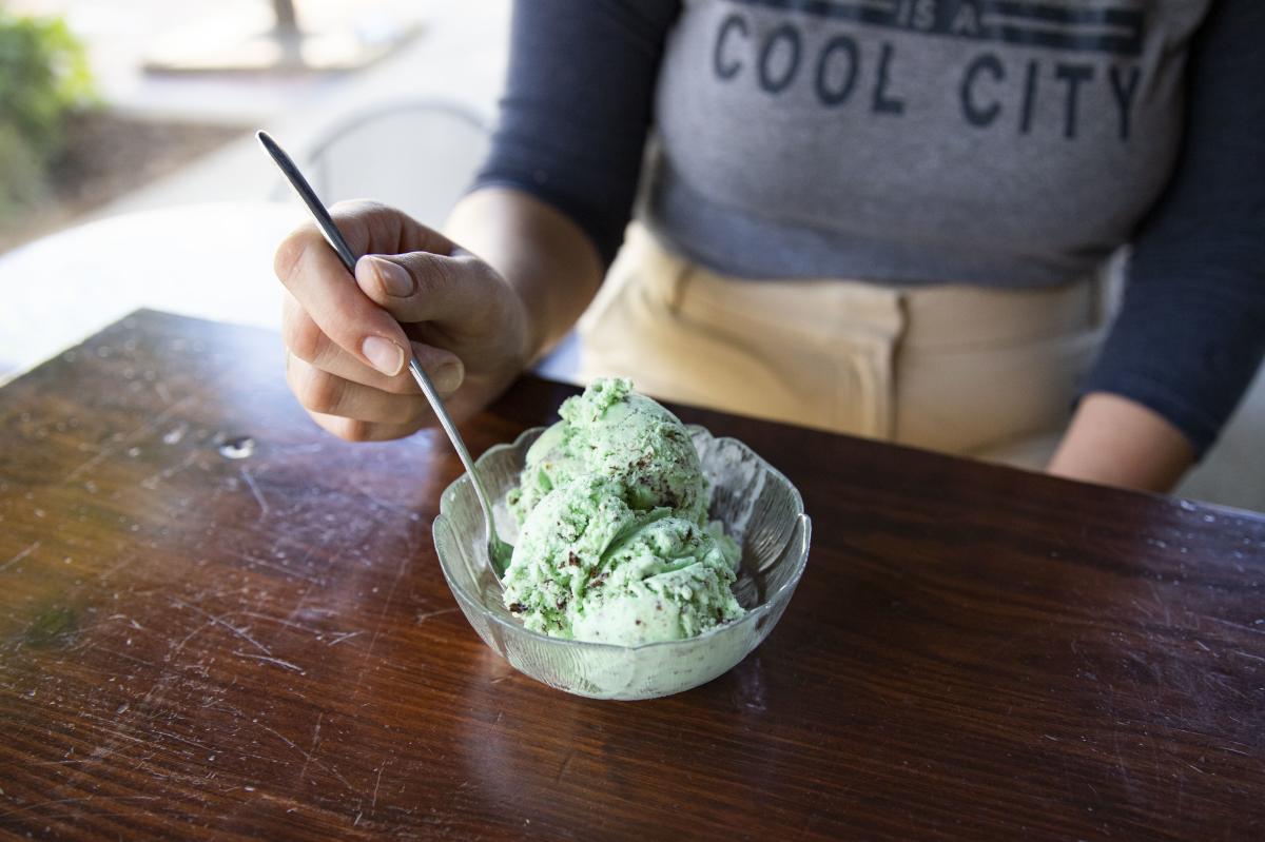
The distance from the camera to the metal spoon comes out to 0.496 m.
The scoop of ice cream located at (616, 570) sits 0.444 m from the camera.
The camera sees the khaki pant at a depth of 0.753 m.
Looking through the camera, the spot at pixel (644, 37) is about 0.731 m away.
Between the metal spoon located at (426, 386) and the scoop of ice cream located at (616, 570), the distance is 0.106 m.
Between the spot at pixel (775, 75) and the spot at pixel (84, 557), the lens is nearest to the spot at pixel (84, 557).
The 3D distance between the spot at pixel (644, 37) and the khaki pant located at (849, 353) comes to 0.204 m.
Between the spot at pixel (1170, 387) and the spot at pixel (775, 75), the distance is 0.250 m.
